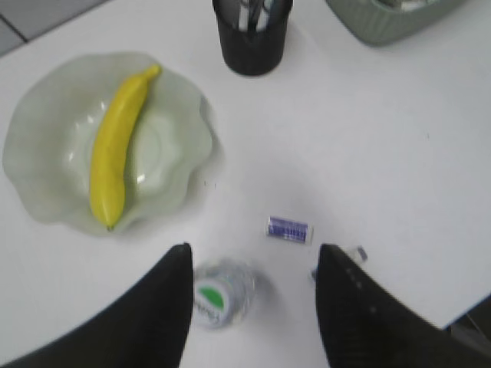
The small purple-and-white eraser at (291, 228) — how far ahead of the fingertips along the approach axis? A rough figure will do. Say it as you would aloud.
twenty-seven centimetres
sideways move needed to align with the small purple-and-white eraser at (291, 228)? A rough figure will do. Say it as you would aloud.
right: five centimetres
